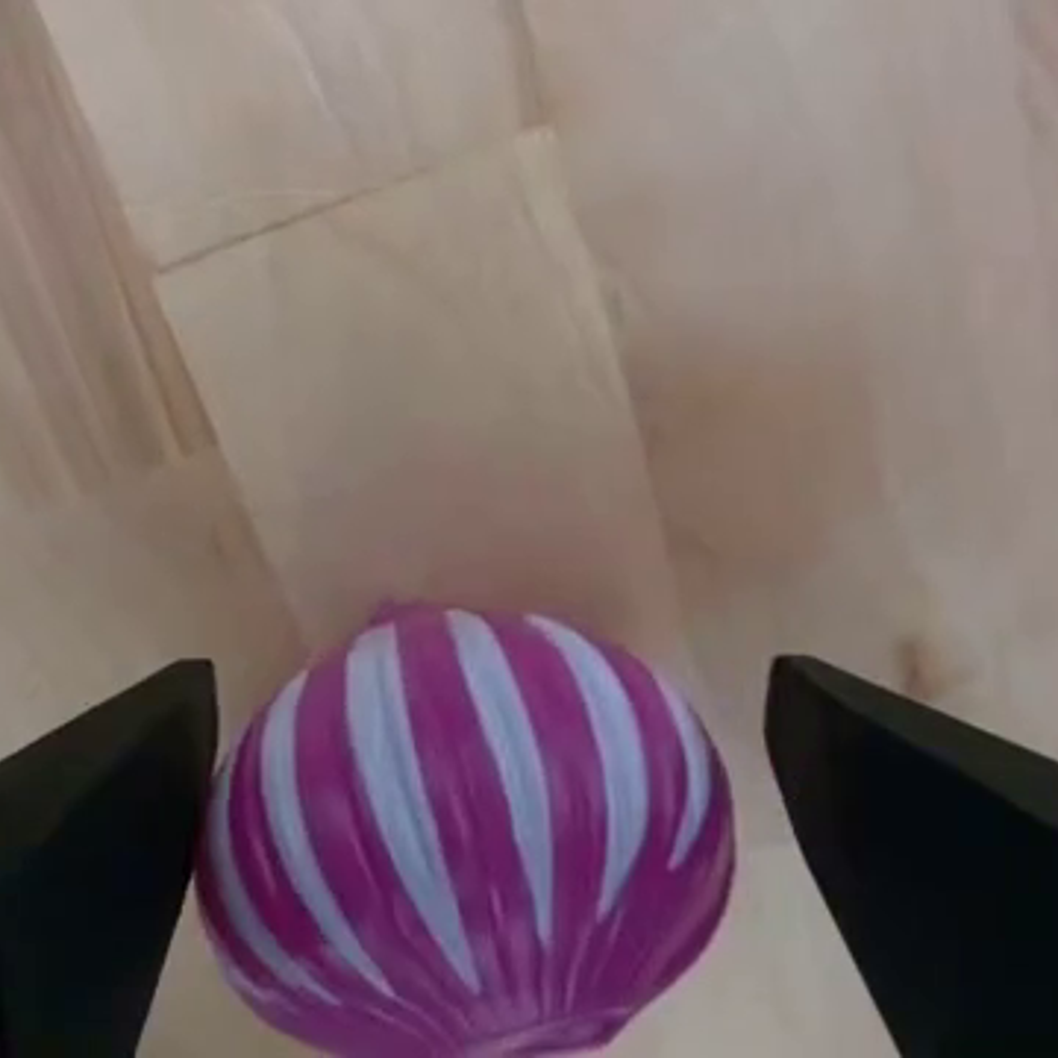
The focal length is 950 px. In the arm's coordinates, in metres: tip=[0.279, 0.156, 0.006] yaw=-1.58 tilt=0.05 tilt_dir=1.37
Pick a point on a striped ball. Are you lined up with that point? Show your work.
Striped ball: pixel (468, 850)
Going straight down, the gripper lands at: (490, 696)
Error right in the picture ≈ -0.003 m
Error up in the picture ≈ 0.003 m
Picture right, in the arm's axes = (cos(yaw), sin(yaw)) = (cos(-1.58), sin(-1.58)) = (-0.009, -1.000)
Picture up, in the arm's axes = (-sin(yaw), cos(yaw)) = (1.000, -0.009)
Move = error right × picture right + error up × picture up = -0.003 × (-0.009, -1.000) + 0.003 × (1.000, -0.009) = (0.003, 0.003) m
Goal = tip + move = (0.279, 0.156) + (0.003, 0.003) = (0.282, 0.159) m
Distance to move = √(0.003² + 0.003²) = 0.004 m
Lined up (within 0.02 m)? 0.004 < 0.02, so yes
